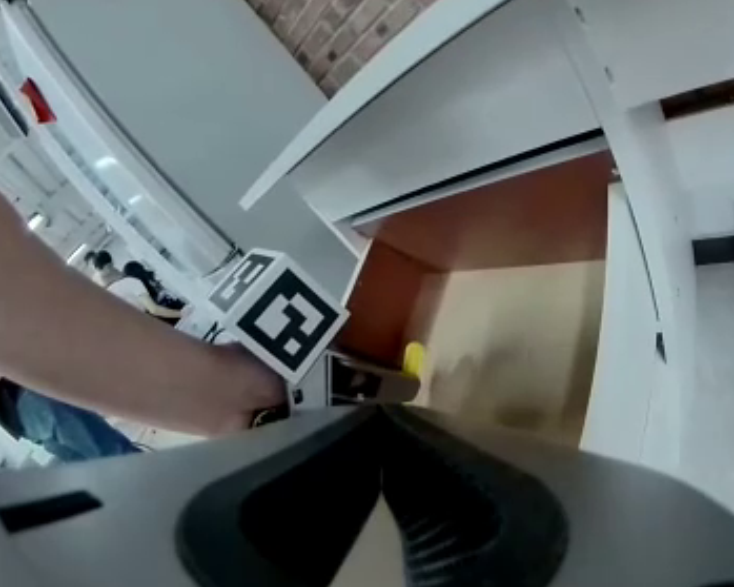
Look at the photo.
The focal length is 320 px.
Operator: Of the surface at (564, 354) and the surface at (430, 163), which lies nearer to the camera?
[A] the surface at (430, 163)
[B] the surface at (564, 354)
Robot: A
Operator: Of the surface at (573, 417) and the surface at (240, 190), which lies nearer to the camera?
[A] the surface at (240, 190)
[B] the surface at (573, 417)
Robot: B
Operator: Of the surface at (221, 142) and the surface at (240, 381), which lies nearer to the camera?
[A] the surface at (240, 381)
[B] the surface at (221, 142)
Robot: A
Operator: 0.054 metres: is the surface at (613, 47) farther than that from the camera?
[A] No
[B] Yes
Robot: B
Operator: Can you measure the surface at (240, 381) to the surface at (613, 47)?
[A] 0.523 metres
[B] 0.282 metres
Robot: B
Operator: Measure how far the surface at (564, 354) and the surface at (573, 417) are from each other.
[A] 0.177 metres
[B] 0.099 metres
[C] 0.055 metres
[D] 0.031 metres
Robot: C
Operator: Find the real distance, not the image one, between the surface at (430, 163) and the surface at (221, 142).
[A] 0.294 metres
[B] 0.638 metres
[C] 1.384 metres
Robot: B
